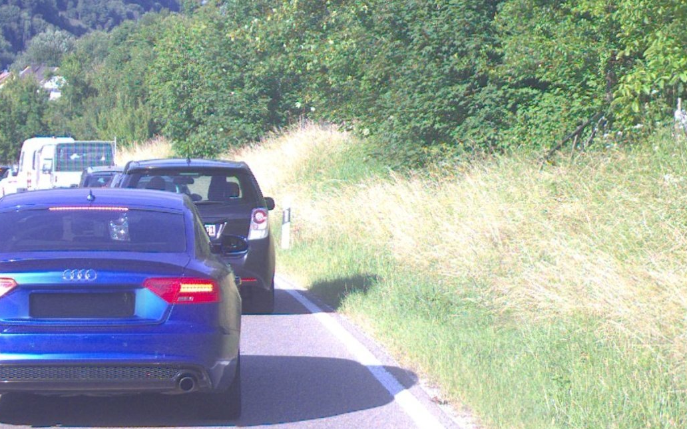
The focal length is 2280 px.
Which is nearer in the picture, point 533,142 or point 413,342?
point 413,342

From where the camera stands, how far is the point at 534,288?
22.3m

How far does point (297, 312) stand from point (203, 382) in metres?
11.3

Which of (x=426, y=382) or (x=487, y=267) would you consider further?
(x=487, y=267)

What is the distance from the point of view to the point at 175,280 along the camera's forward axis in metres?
12.7

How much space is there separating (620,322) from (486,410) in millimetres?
3046

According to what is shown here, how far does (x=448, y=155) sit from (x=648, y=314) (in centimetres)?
2508

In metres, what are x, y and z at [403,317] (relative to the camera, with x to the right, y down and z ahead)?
(0.56, 0.95, 21.13)

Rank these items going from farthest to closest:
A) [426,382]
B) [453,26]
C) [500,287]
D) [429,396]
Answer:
[453,26]
[500,287]
[426,382]
[429,396]

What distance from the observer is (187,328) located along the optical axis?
1262cm

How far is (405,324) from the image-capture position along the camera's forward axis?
20429 mm

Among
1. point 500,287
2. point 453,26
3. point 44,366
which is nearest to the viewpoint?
point 44,366

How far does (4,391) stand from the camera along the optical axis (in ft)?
41.9

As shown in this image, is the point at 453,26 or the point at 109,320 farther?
the point at 453,26

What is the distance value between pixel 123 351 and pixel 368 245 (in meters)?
20.2

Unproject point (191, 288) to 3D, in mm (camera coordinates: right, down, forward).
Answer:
(-846, 409, 12725)

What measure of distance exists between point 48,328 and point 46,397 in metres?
0.43

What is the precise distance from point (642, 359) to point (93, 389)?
416cm

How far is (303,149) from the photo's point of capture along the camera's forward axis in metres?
76.9

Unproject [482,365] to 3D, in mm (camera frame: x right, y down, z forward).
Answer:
(1024, 1100, 16721)

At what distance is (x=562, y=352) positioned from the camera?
16241mm

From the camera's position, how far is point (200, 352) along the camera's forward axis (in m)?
12.6

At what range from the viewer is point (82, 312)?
499 inches
